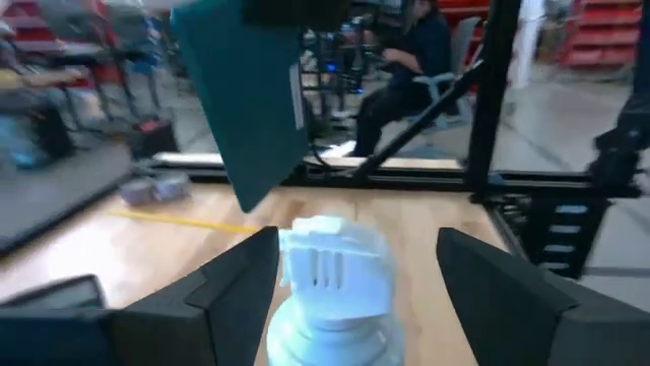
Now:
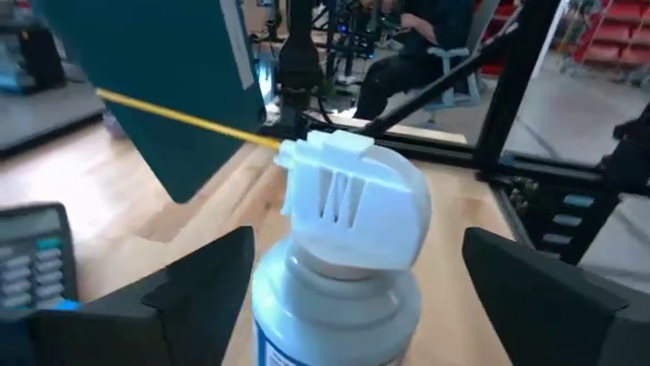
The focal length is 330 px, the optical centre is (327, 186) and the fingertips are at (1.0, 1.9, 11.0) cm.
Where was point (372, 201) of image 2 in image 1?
[351, 267]
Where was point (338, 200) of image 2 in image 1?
[326, 270]
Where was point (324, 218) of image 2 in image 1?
[317, 284]
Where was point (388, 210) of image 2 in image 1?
[363, 272]
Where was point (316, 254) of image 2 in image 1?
[315, 314]
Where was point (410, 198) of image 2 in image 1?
[378, 261]
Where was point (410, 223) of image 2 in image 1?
[380, 279]
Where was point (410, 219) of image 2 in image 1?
[380, 276]
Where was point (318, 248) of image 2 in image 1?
[316, 309]
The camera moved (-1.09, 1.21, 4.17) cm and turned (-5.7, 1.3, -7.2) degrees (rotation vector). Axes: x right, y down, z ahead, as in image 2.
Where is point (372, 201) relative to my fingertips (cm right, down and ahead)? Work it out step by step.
Match in image 1: (351, 267)
Lens distortion: small
Corrected for the turn = (351, 267) rotated by (5.7, -1.3, 7.2) degrees = (335, 235)
Shift in x = 335 - 372 = -37 px
Pixels from centre = 335 - 327 = 8 px
Depth = (focal length * move right - pixels from centre * move ahead) / shift = (330 * (-1.09) - 8 * 4.17) / (-37) = (-359.7 - 33.36) / (-37) = -393.06 / (-37) = 10.6 cm
Right of the camera = (x - centre x) * depth / focal length = (372 - 327) * 10.6 / 330 = 1.4 cm
Down from the camera = (y - centre y) * depth / focal length = (201 - 186) * 10.6 / 330 = 0.5 cm
Offset = (right, down, depth) - fingertips = (1.4, 0.5, 10.6) - (1.0, 1.9, 11.0) = (0.4, -1.4, -0.4) cm
Between the fingers? maybe
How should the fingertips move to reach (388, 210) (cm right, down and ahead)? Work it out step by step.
Match in image 1: (363, 272)
Lens distortion: small
Corrected for the turn = (363, 272) rotated by (5.7, -1.3, 7.2) degrees = (346, 241)
Shift in x = 346 - 388 = -42 px
Pixels from centre = 346 - 327 = 19 px
Depth = (focal length * move right - pixels from centre * move ahead) / shift = (330 * (-1.09) - 19 * 4.17) / (-42) = (-359.7 - 79.23) / (-42) = -438.93 / (-42) = 10.5 cm
Right of the camera = (x - centre x) * depth / focal length = (388 - 327) * 10.5 / 330 = 1.9 cm
Down from the camera = (y - centre y) * depth / focal length = (210 - 186) * 10.5 / 330 = 0.8 cm
Offset = (right, down, depth) - fingertips = (1.9, 0.8, 10.5) - (1.0, 1.9, 11.0) = (0.9, -1.1, -0.5) cm
Between the fingers? maybe
